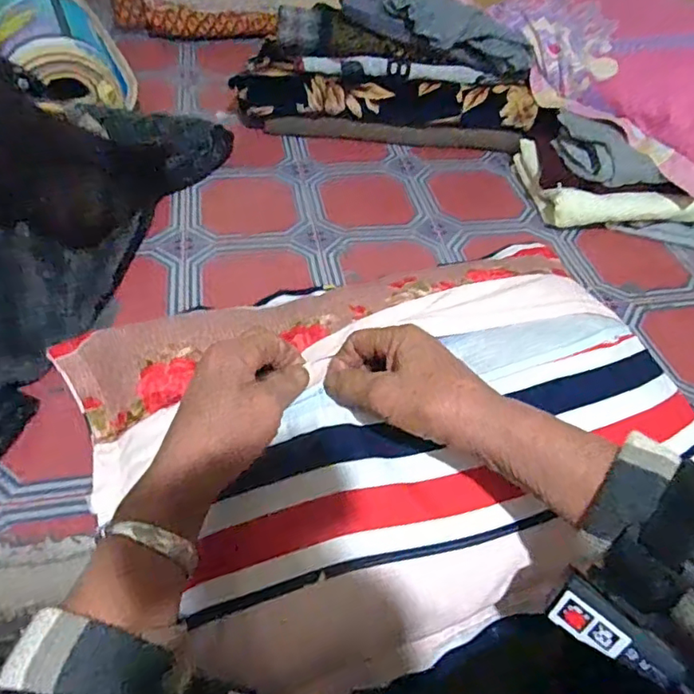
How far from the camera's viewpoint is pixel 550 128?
837mm

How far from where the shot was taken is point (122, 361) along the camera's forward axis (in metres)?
0.456

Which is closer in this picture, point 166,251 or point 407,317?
point 407,317

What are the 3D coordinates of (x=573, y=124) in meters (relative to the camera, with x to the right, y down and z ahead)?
(0.322, -0.316, 0.779)

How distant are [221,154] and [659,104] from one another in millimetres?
619

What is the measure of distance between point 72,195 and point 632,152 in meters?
0.715

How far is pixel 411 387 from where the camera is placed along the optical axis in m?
0.332

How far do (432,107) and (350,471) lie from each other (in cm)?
68.7

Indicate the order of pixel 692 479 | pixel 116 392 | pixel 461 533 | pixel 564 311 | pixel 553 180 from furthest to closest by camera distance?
pixel 553 180
pixel 564 311
pixel 116 392
pixel 461 533
pixel 692 479

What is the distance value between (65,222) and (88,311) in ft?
0.542

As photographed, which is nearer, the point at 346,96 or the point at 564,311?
the point at 564,311

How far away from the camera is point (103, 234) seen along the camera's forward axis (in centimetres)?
68.5

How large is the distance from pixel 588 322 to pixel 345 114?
22.19 inches

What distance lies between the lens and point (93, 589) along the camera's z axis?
0.871 ft

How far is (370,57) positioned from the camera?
0.835m

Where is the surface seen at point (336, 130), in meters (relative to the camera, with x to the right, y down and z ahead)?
(-0.017, -0.345, 0.886)

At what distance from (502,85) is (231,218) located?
0.463 metres

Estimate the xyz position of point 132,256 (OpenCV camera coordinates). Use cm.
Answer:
(-25.1, -10.7, 66.6)

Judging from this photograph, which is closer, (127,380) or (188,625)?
(188,625)

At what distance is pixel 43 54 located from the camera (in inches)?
28.64

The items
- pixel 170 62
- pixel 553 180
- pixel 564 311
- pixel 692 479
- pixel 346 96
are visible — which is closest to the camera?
pixel 692 479

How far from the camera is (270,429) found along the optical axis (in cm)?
33.7

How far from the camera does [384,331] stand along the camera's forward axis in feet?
1.225
